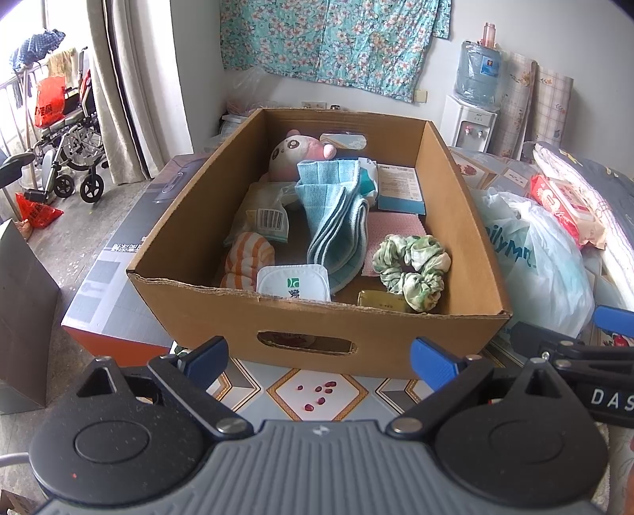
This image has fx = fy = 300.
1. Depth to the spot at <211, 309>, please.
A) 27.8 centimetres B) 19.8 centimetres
B
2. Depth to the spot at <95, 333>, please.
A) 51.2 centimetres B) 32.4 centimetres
B
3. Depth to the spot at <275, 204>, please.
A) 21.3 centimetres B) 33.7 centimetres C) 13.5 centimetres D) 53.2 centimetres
B
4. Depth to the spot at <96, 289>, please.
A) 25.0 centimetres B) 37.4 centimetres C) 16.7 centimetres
B
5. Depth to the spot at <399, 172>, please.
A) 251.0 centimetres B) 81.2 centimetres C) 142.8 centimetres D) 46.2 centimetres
D
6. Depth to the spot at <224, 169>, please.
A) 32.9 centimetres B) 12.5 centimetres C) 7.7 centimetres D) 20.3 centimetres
A
